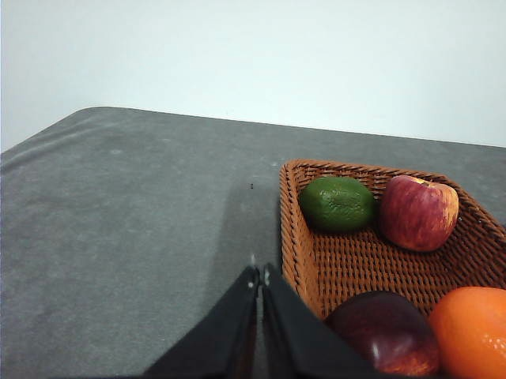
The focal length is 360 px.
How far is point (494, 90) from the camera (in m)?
0.699
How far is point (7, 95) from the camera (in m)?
0.715
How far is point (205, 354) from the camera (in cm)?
7.5
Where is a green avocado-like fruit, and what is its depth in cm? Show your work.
Location: (337, 204)
Endpoints: (337, 176), (337, 233)
Size in pixels = 233 − 176 = 57 px
Physical size ≈ 5.8 cm
Distance = focal length × physical size / size in pixels = 360 × 5.8 / 57 = 36.6 cm
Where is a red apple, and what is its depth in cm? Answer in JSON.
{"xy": [419, 212], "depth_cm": 33.1}
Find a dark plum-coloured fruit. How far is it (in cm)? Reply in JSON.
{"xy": [383, 332], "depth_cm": 19.4}
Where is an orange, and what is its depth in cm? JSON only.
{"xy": [473, 332], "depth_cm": 20.9}
